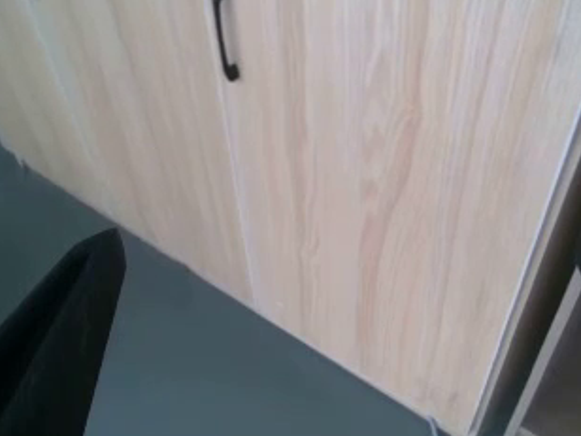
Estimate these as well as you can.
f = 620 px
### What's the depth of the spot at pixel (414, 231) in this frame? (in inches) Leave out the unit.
29.3

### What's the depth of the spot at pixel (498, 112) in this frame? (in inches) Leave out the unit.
23.0

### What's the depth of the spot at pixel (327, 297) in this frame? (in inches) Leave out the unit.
37.4

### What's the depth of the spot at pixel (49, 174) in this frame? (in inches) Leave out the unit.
52.3

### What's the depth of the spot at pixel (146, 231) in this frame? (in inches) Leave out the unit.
47.5

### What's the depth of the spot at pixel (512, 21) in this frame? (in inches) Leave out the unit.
20.9

